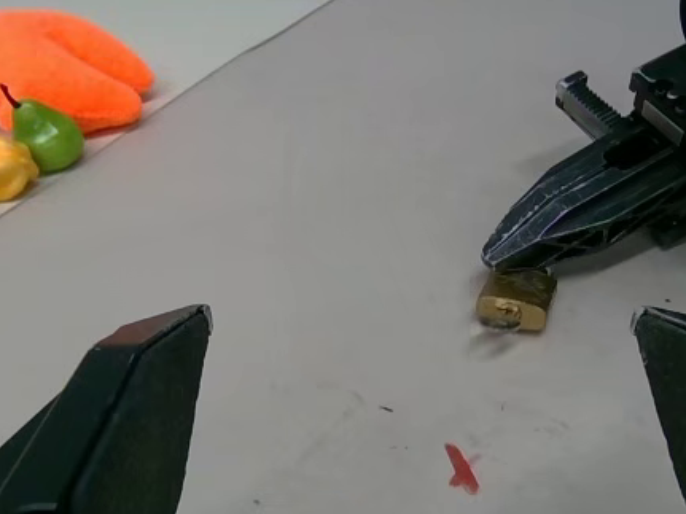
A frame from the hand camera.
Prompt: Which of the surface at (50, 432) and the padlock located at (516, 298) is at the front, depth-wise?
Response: surface at (50, 432)

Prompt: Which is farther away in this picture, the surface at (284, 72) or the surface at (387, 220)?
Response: surface at (284, 72)

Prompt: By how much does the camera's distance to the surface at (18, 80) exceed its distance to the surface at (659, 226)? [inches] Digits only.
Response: 3.1

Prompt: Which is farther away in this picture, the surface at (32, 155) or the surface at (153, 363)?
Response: surface at (32, 155)

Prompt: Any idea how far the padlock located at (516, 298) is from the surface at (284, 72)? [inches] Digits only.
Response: 9.8

